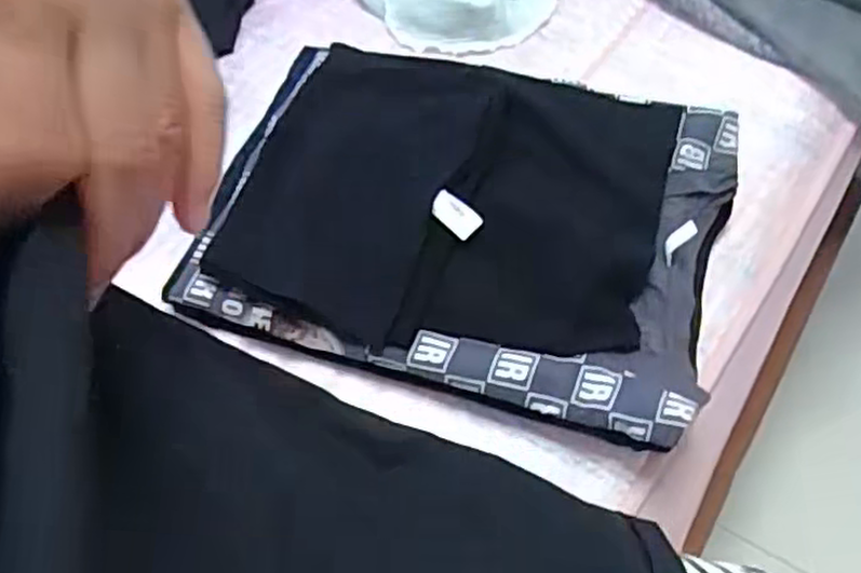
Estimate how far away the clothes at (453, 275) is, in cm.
57.8
